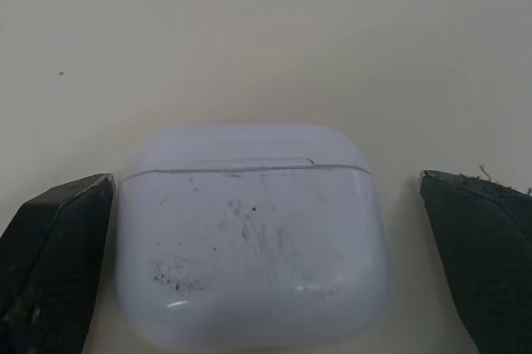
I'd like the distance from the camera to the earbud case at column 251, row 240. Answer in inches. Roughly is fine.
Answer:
It's 3 inches away.
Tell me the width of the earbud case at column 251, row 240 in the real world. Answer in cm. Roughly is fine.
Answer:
roughly 5 centimeters
